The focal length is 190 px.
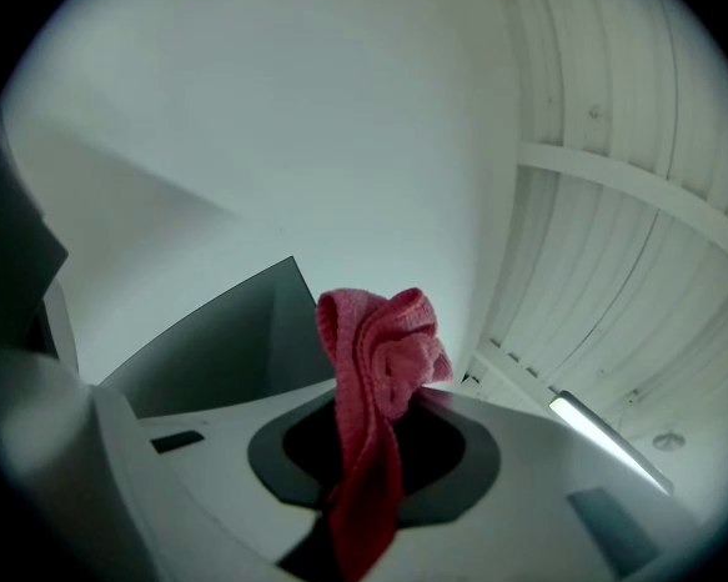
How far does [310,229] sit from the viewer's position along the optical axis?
0.41 m

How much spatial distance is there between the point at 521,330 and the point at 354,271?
1.49m

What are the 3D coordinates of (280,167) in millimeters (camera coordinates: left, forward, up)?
(166, 313, 237)

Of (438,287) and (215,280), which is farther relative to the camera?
(438,287)

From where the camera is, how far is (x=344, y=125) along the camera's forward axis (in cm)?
31.9

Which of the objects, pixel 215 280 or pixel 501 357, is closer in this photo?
pixel 215 280

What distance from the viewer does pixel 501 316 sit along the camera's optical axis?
1353 millimetres

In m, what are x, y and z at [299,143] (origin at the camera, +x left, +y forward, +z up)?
(0.131, 0.303, 0.287)

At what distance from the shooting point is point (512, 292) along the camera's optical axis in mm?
1155

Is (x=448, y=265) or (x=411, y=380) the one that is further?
(x=448, y=265)

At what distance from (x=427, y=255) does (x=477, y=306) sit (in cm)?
72.6

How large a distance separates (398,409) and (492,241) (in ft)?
3.34

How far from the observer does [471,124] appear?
1.417ft

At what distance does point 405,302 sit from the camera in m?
0.10

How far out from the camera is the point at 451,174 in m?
0.50

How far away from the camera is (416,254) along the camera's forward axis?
0.60 m

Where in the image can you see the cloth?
[380,342]

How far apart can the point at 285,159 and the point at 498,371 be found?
6.819 ft
